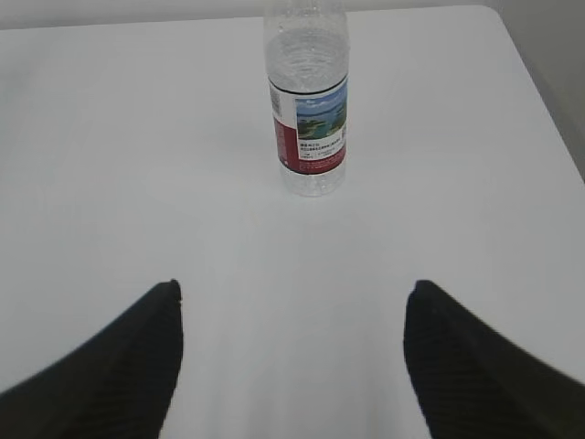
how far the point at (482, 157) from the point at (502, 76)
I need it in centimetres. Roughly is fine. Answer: Approximately 14 centimetres.
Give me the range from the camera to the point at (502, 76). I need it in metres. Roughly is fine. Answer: It's roughly 0.52 metres from the lens.
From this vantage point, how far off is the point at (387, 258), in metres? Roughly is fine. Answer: The camera is 0.38 metres from the point at (387, 258).
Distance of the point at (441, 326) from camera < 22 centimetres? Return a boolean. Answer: True
